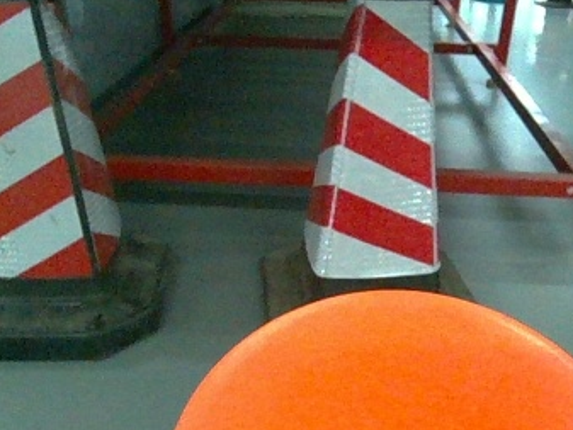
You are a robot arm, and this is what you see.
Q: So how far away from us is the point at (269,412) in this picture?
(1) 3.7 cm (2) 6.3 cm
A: 2
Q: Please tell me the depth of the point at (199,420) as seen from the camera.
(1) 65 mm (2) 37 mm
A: 1
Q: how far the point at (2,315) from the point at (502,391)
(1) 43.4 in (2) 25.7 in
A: 1
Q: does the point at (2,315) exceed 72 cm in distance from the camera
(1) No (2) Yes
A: 2
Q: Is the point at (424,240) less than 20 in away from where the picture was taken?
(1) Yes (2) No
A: 2
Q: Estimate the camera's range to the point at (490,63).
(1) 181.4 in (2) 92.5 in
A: 2
